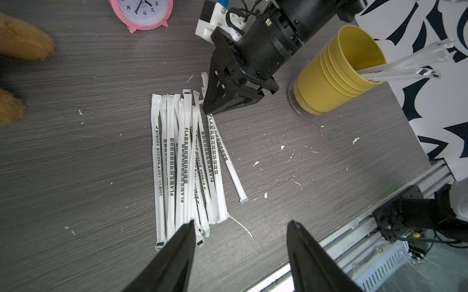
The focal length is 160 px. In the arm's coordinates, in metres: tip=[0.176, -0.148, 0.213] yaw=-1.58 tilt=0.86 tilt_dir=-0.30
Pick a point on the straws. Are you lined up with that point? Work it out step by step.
Straws: pixel (187, 164)
Going straight down, the gripper lands at: (202, 212)
Offset right in the image ≈ -0.031 m
Offset up in the image ≈ 0.072 m
Image right, in the arm's axes = (cos(yaw), sin(yaw)) = (cos(-1.58), sin(-1.58)) = (-0.009, -1.000)
Image up, in the arm's axes = (-sin(yaw), cos(yaw)) = (1.000, -0.009)
Move = offset right * image right + offset up * image up = -0.031 * (-0.009, -1.000) + 0.072 * (1.000, -0.009) = (0.072, 0.030) m
New position = tip + move = (0.176, -0.148) + (0.072, 0.030) = (0.248, -0.118) m
Distance to move = sqrt(0.072^2 + 0.030^2) = 0.078 m
Lined up (within 0.02 m)? 0.078 >= 0.02, so no
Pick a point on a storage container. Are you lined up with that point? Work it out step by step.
Storage container: pixel (337, 76)
Going straight down, the gripper lands at: (202, 212)
Offset right in the image ≈ 0.200 m
Offset up in the image ≈ 0.207 m
Image right, in the arm's axes = (cos(yaw), sin(yaw)) = (cos(-1.58), sin(-1.58)) = (-0.009, -1.000)
Image up, in the arm's axes = (-sin(yaw), cos(yaw)) = (1.000, -0.009)
Move = offset right * image right + offset up * image up = 0.200 * (-0.009, -1.000) + 0.207 * (1.000, -0.009) = (0.205, -0.202) m
New position = tip + move = (0.176, -0.148) + (0.205, -0.202) = (0.381, -0.350) m
Distance to move = sqrt(0.205^2 + (-0.202)^2) = 0.288 m
Lined up (within 0.02 m)? 0.288 >= 0.02, so no
